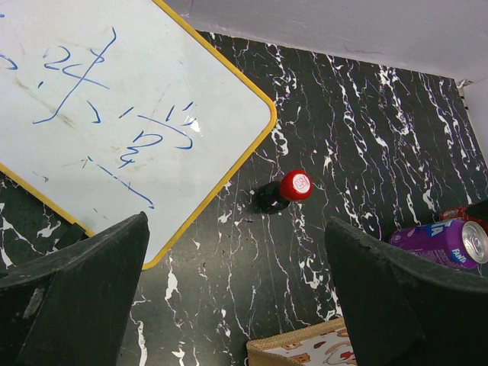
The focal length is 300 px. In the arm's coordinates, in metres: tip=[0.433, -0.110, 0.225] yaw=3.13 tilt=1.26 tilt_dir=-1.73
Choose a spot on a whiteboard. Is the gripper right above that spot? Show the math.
Whiteboard: pixel (127, 118)
Spot straight below the gripper: (165, 257)
Gap right in the picture ≈ -0.054 m
Gap up in the picture ≈ 0.116 m
Picture right, in the arm's axes = (cos(yaw), sin(yaw)) = (cos(3.13), sin(3.13)) = (-1.000, 0.012)
Picture up, in the arm's axes = (-sin(yaw), cos(yaw)) = (-0.012, -1.000)
Move = gap right × picture right + gap up × picture up = -0.054 × (-1.000, 0.012) + 0.116 × (-0.012, -1.000) = (0.053, -0.117) m
New position = tip + move = (0.433, -0.110) + (0.053, -0.117) = (0.486, -0.227) m
Length of the move = √(0.053² + (-0.117)²) = 0.128 m
Lined up (within 0.02 m)? 0.128 ≥ 0.02, so no
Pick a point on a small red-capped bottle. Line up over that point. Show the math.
Small red-capped bottle: pixel (273, 196)
Spot straight below the gripper: (165, 257)
Gap right in the picture ≈ 0.129 m
Gap up in the picture ≈ 0.083 m
Picture right, in the arm's axes = (cos(yaw), sin(yaw)) = (cos(3.13), sin(3.13)) = (-1.000, 0.012)
Picture up, in the arm's axes = (-sin(yaw), cos(yaw)) = (-0.012, -1.000)
Move = gap right × picture right + gap up × picture up = 0.129 × (-1.000, 0.012) + 0.083 × (-0.012, -1.000) = (-0.130, -0.081) m
New position = tip + move = (0.433, -0.110) + (-0.130, -0.081) = (0.303, -0.191) m
Length of the move = √((-0.130)² + (-0.081)²) = 0.153 m
Lined up before moving (within 0.02 m)? 0.153 ≥ 0.02, so no
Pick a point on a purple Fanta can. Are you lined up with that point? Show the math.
Purple Fanta can: pixel (454, 243)
Spot straight below the gripper: (165, 257)
Gap right in the picture ≈ 0.345 m
Gap up in the picture ≈ 0.027 m
Picture right, in the arm's axes = (cos(yaw), sin(yaw)) = (cos(3.13), sin(3.13)) = (-1.000, 0.012)
Picture up, in the arm's axes = (-sin(yaw), cos(yaw)) = (-0.012, -1.000)
Move = gap right × picture right + gap up × picture up = 0.345 × (-1.000, 0.012) + 0.027 × (-0.012, -1.000) = (-0.345, -0.023) m
New position = tip + move = (0.433, -0.110) + (-0.345, -0.023) = (0.088, -0.133) m
Length of the move = √((-0.345)² + (-0.023)²) = 0.346 m
Lined up (within 0.02 m)? 0.346 ≥ 0.02, so no
